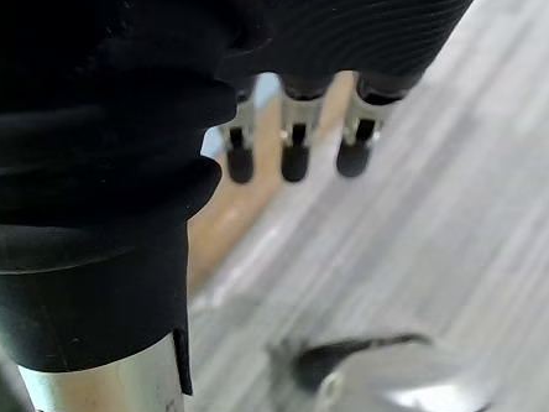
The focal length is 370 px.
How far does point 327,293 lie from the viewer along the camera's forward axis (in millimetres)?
531

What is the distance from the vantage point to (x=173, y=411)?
69 millimetres

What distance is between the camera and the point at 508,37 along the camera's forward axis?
670mm

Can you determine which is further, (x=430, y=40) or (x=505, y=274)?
(x=505, y=274)

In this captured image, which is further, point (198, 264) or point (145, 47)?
point (198, 264)

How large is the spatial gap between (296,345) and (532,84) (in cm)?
54.9

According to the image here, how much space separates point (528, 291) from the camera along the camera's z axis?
51.3cm

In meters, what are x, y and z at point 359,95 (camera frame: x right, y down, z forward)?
(0.025, -0.033, 0.115)

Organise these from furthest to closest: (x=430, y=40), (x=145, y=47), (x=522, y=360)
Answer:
(x=522, y=360) > (x=430, y=40) > (x=145, y=47)

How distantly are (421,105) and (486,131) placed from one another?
104 mm

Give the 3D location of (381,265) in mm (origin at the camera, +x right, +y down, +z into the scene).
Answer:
(151, 85, 541)

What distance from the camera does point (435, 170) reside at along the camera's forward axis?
23.16 inches

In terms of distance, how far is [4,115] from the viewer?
0.039 m

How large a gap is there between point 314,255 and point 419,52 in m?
0.485

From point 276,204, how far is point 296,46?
20.20 inches

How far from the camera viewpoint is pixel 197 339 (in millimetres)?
520

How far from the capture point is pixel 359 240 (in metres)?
0.557

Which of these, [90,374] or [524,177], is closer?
[90,374]

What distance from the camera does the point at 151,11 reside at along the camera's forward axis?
1.68 inches

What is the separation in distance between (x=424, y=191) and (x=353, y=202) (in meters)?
0.105

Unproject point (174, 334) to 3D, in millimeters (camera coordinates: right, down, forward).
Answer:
(-18, 23, 65)

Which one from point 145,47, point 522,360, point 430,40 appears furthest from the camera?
point 522,360

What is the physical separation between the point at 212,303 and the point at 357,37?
19.97 inches
